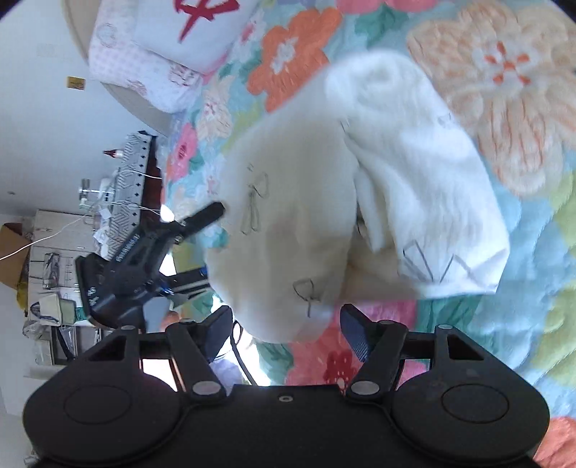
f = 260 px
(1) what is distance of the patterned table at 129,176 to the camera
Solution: Maybe 1102 mm.
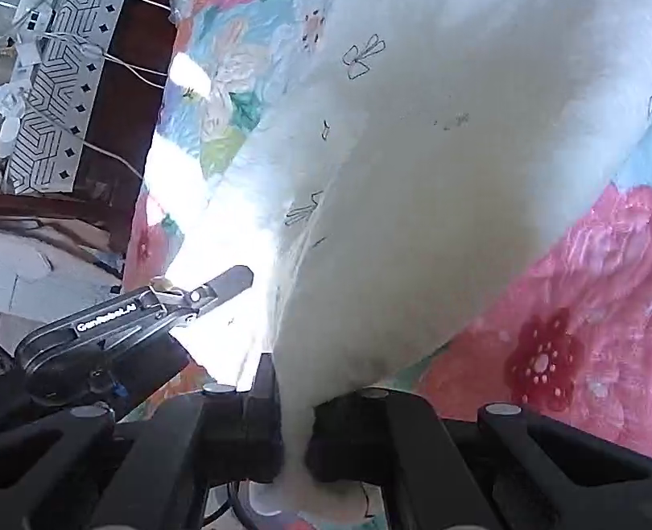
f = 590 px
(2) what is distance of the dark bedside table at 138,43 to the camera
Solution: Maybe 1243 mm.
